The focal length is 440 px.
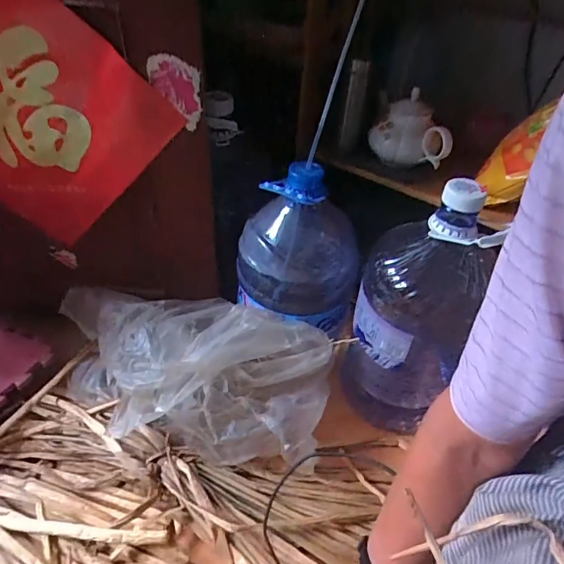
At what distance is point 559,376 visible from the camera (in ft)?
0.924

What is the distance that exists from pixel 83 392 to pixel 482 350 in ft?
2.460

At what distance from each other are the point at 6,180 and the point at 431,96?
2.640ft

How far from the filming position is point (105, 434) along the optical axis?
2.315 ft

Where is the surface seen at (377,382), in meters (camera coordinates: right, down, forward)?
(0.179, 0.188, 0.817)

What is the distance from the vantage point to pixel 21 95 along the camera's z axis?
0.698 metres

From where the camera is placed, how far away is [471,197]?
0.607 meters

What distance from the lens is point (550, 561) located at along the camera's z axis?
12.12 inches

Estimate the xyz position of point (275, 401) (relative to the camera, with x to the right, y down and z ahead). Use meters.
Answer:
(-0.011, 0.208, 0.759)

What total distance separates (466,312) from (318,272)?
0.860 feet

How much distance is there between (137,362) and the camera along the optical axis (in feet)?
2.476

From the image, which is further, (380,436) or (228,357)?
(380,436)

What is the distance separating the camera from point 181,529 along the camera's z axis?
27.70 inches

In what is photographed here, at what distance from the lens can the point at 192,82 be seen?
68.1 centimetres

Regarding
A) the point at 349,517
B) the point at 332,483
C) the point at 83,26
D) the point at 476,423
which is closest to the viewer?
the point at 476,423

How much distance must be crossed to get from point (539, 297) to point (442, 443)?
0.172 meters

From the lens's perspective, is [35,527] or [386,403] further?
[386,403]

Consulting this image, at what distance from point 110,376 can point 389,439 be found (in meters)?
0.538

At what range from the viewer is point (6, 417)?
0.809 m

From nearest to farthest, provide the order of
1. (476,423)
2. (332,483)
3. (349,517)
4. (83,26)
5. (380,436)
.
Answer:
(476,423) < (83,26) < (349,517) < (332,483) < (380,436)

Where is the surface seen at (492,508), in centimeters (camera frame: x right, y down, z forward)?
(17.2, 18.6, 35.8)

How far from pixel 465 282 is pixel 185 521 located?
0.585 meters
